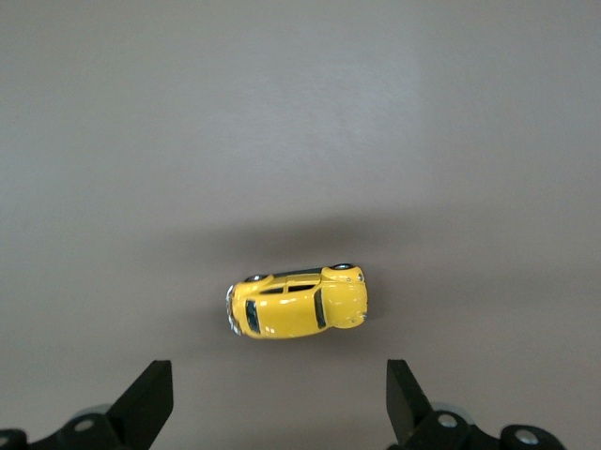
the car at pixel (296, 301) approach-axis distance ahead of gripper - 10cm
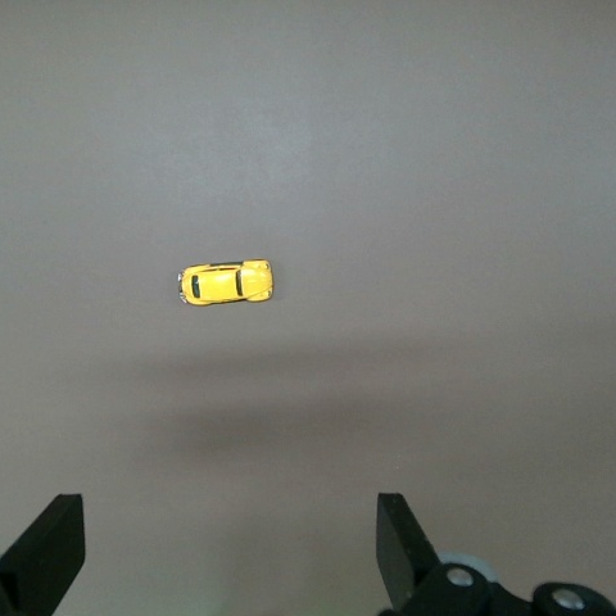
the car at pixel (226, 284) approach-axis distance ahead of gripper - 41cm
